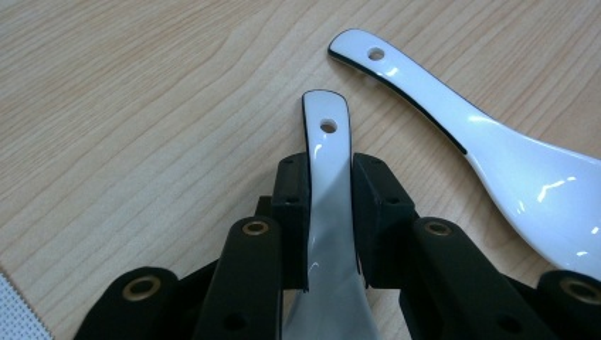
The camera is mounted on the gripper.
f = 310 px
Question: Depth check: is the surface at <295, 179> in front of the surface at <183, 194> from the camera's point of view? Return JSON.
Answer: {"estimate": true}

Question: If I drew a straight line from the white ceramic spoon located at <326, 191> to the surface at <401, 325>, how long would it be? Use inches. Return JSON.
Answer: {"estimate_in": 2.0}

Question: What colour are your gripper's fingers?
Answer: Black

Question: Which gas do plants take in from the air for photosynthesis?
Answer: Plants take in carbon dioxide for photosynthesis.

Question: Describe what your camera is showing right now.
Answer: My black gripper is holding the handle of a white spoon with dark edging, and another similar spoon lies to the right on a light wood-grain surface.

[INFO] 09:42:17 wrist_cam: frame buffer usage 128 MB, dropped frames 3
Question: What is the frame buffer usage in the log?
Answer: 128 MB

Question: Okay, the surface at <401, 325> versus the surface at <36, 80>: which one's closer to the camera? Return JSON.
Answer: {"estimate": "surface at <401, 325>"}

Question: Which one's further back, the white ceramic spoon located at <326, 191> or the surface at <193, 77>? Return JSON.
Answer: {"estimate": "surface at <193, 77>"}

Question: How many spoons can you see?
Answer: There are two spoons in view.

